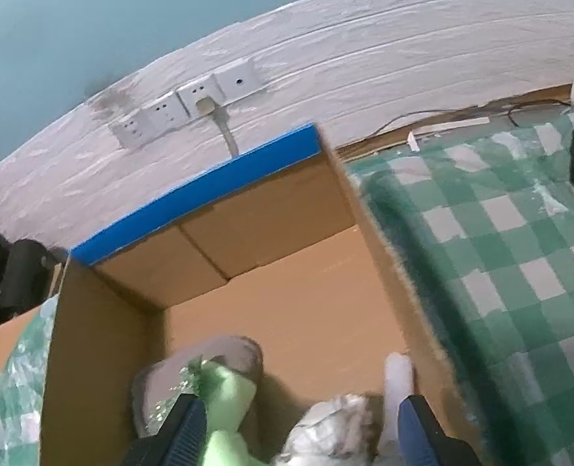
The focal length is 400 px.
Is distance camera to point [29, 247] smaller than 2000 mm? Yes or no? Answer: yes
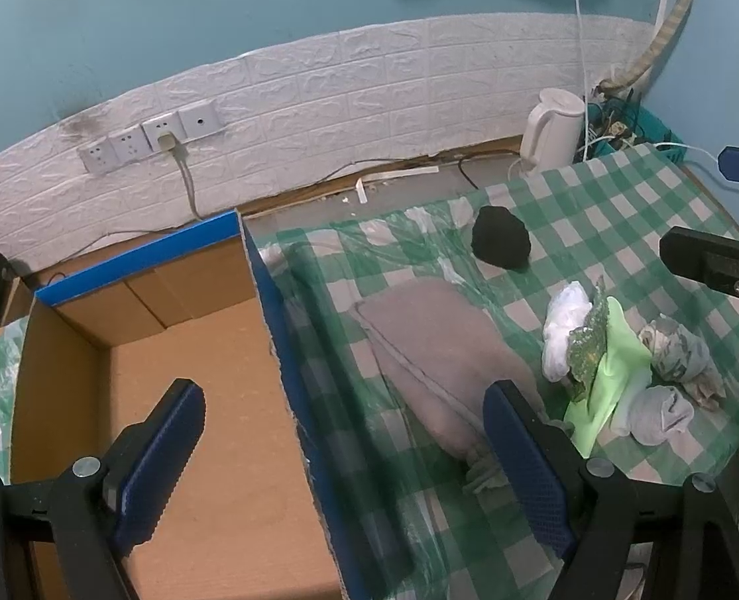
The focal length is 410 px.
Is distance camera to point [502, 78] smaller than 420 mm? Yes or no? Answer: no
